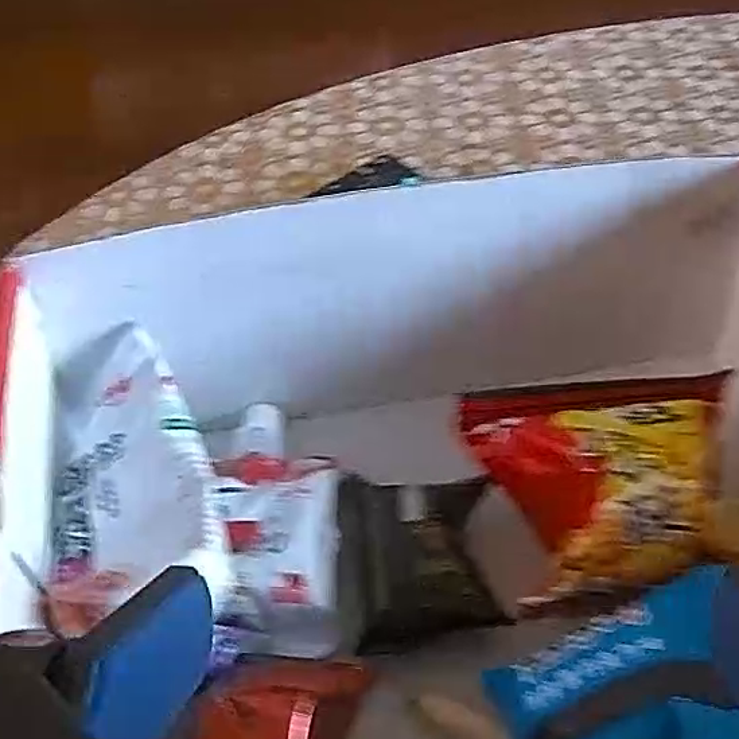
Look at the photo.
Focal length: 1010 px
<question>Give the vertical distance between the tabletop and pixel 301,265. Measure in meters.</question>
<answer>0.083m</answer>
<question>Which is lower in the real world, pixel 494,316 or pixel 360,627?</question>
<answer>pixel 360,627</answer>
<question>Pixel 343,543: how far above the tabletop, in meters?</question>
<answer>0.028m</answer>
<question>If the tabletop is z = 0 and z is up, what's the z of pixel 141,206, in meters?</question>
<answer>0.000m</answer>
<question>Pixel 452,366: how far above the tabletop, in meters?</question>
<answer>0.020m</answer>
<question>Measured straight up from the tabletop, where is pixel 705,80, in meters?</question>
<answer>0.000m</answer>
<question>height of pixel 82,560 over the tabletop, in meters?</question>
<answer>0.054m</answer>
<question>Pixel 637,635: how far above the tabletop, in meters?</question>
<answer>0.061m</answer>
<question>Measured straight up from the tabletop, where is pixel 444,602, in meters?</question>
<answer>0.029m</answer>
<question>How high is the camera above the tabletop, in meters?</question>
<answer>0.325m</answer>
